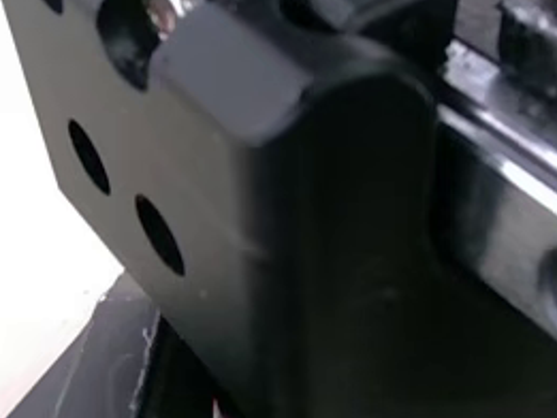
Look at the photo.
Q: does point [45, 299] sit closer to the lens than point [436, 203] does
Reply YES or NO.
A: NO
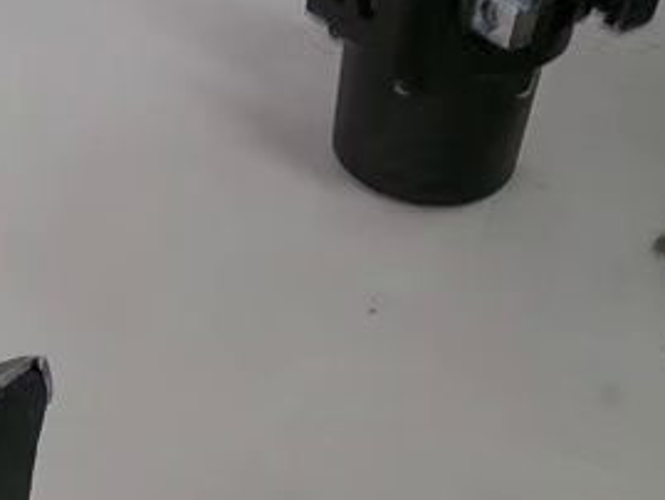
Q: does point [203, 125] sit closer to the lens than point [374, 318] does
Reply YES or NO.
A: NO
